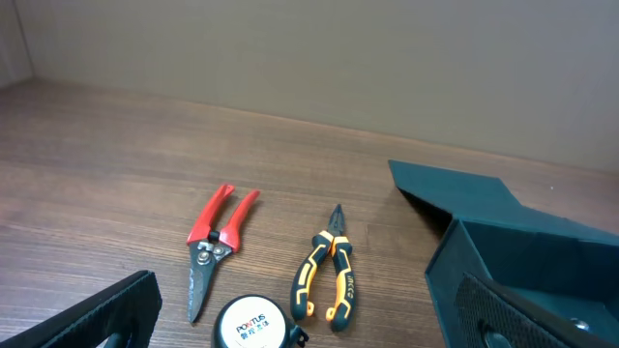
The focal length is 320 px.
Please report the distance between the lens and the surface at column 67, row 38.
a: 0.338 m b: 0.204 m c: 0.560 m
c
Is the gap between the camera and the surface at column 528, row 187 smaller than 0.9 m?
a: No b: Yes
b
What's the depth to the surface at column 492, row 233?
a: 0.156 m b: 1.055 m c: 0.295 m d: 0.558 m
c
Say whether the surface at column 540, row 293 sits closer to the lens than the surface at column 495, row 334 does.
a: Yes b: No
b
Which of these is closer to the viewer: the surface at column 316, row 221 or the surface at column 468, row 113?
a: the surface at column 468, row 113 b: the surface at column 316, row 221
b
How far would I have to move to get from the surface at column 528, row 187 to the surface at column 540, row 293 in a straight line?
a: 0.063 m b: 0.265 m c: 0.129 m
b
